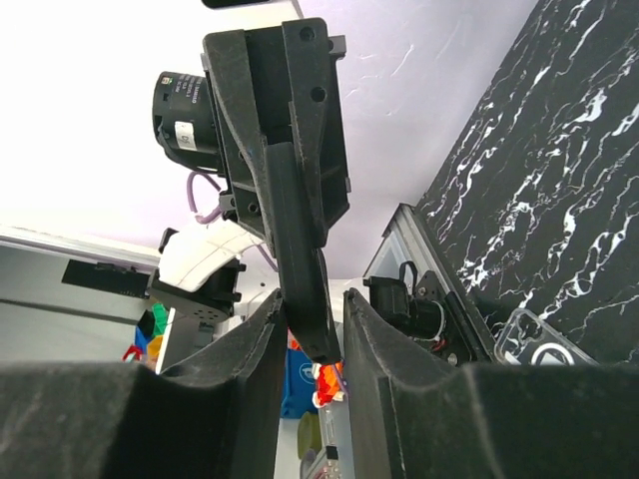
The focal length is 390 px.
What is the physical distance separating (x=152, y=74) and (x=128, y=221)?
1.052 ft

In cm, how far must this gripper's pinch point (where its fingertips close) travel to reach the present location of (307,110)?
9.1

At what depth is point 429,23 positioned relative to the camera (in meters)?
0.65

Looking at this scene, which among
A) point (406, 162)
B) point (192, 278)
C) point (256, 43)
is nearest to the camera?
point (256, 43)

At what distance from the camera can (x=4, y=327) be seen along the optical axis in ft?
9.13

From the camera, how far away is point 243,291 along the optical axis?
1.803ft

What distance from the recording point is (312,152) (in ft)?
0.57

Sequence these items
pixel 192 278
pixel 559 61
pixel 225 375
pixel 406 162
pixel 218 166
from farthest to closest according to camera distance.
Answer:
pixel 406 162
pixel 559 61
pixel 192 278
pixel 218 166
pixel 225 375

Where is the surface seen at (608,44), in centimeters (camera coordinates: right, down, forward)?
(34.4, -23.8, 46.2)

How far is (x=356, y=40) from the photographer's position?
0.66m

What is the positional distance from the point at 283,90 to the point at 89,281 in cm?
88.6

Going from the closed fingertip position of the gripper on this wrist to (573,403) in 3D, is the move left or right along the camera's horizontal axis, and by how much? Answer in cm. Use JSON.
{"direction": "right", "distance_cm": 2.3}

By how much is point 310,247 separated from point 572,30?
589 millimetres

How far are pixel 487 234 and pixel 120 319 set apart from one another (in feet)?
10.43

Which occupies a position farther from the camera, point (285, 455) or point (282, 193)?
point (285, 455)

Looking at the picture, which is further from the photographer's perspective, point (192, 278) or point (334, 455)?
point (334, 455)

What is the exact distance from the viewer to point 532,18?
1.969 ft

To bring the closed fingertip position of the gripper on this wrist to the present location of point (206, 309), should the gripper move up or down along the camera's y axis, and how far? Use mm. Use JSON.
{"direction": "down", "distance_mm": 70}

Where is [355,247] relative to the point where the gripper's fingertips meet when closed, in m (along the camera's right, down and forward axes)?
(0.087, -0.009, 0.784)

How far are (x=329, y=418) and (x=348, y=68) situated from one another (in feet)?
2.63

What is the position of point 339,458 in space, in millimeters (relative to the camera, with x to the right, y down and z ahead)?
(45, 483, 873)

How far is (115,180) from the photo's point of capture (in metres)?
0.78

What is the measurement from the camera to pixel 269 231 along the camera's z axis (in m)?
0.16

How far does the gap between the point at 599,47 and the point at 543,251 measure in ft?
0.85

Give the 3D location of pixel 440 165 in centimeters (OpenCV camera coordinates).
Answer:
(23.9, -15.5, 77.3)

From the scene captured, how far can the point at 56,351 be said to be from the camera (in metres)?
2.80

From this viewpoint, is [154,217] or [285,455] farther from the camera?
[285,455]
